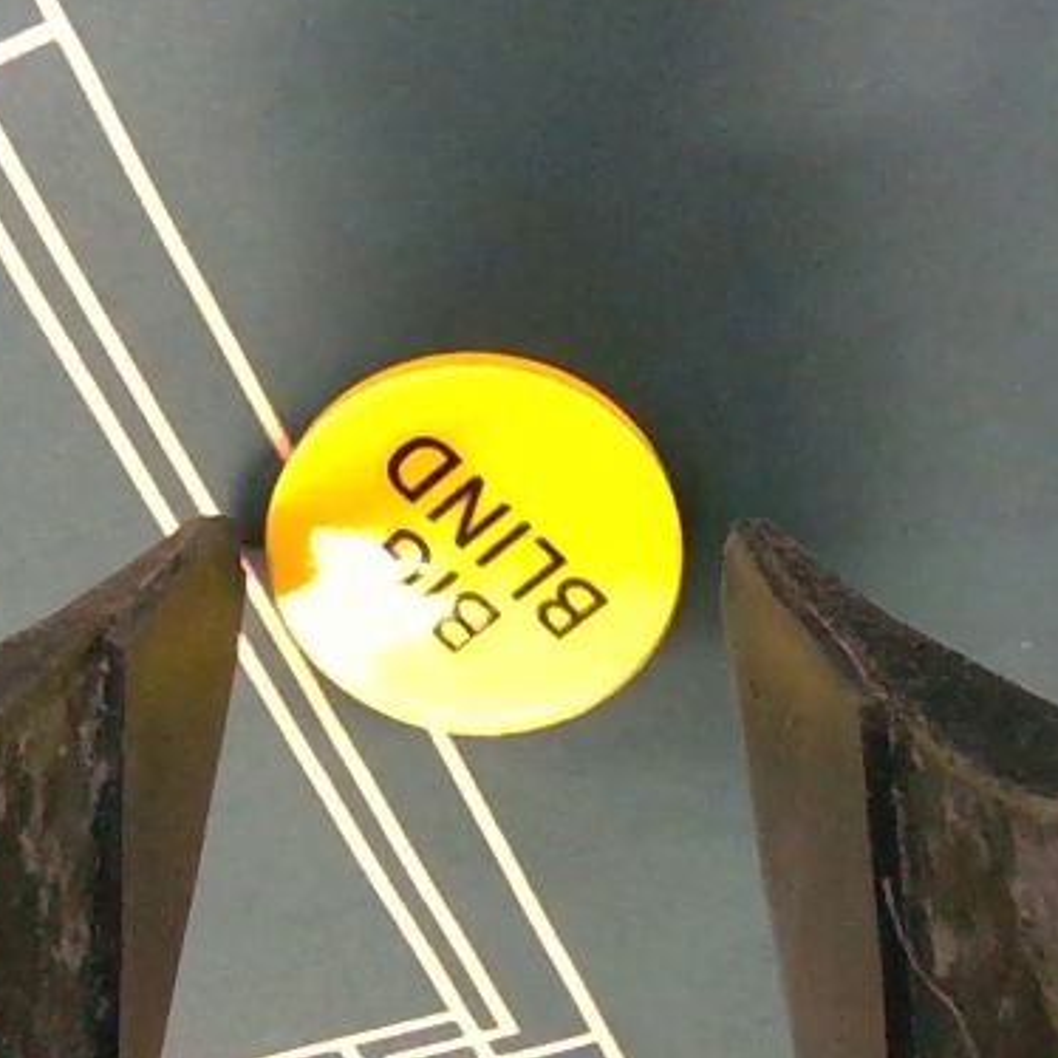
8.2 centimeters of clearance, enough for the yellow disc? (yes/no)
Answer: yes
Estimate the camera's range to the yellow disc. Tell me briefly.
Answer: 14.7 centimeters from the camera.
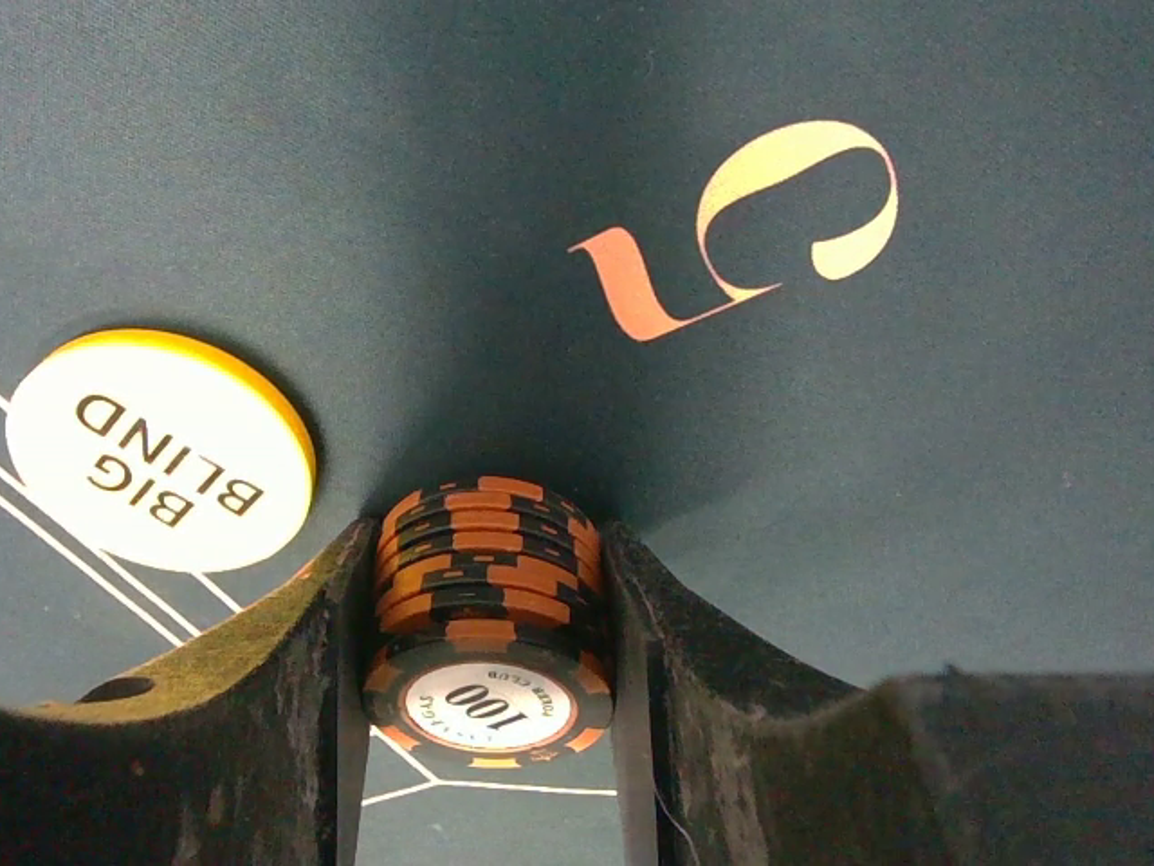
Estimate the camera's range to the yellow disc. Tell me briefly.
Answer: 12.8 centimeters from the camera.
